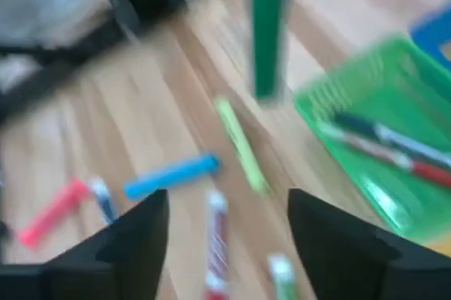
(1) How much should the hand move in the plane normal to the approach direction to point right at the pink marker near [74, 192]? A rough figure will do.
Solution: Left 18 centimetres / down 14 centimetres
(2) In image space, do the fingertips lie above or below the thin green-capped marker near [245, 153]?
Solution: Below
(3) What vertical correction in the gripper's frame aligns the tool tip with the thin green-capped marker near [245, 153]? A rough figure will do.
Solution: Down 6 centimetres
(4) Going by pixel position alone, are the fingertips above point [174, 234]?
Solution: Yes
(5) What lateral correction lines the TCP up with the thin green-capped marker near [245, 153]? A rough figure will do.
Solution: Right 4 centimetres
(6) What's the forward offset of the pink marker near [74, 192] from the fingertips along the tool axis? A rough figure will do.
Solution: ~26 centimetres
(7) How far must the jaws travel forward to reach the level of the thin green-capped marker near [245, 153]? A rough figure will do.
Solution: ~20 centimetres
